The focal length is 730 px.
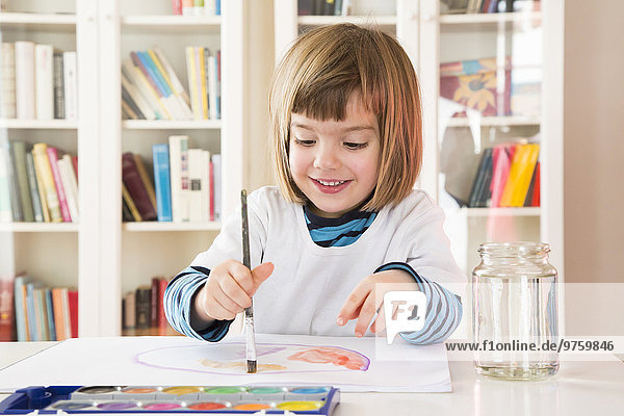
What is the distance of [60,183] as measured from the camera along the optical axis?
2230 mm

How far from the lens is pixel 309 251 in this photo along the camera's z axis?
116 centimetres

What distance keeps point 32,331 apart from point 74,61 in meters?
0.84

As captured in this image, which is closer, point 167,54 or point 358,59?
point 358,59

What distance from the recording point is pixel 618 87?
2.46 meters

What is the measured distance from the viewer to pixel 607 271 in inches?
98.2

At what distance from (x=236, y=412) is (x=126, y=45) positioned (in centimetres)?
191

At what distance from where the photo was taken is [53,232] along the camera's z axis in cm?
224

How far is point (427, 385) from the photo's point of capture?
2.09 feet

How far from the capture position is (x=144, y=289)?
7.43 feet

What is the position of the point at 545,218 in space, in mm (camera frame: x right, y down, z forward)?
(711, 33, 2217)

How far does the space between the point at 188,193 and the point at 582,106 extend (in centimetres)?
135

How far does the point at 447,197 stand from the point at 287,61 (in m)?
1.20

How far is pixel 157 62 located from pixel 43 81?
0.35 metres

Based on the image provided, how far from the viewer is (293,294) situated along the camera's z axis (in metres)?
1.15

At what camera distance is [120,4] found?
224cm

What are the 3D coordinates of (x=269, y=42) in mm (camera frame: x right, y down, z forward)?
(-137, -541, 2373)

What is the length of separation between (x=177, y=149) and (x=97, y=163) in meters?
0.25

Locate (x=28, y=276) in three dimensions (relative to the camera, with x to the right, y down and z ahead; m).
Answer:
(-0.88, 0.21, 2.27)

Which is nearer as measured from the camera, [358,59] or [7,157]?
[358,59]

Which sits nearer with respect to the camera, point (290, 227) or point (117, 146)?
point (290, 227)
